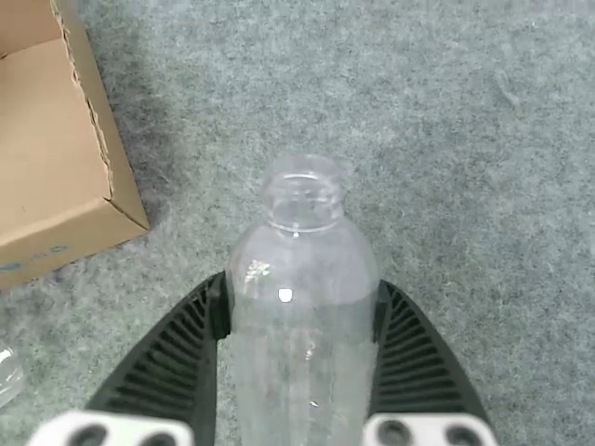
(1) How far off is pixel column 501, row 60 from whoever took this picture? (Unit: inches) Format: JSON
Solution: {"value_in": 10.9}
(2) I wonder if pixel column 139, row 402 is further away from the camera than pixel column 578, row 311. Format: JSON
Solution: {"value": false}
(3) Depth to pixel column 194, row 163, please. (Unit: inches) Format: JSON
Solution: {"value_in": 10.1}
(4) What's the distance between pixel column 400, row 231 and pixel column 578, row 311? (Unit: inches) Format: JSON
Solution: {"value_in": 4.1}
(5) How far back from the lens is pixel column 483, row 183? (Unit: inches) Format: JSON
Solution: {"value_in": 9.9}
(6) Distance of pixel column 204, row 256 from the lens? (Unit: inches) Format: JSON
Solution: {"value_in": 9.4}
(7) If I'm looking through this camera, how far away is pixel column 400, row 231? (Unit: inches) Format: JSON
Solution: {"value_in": 9.5}
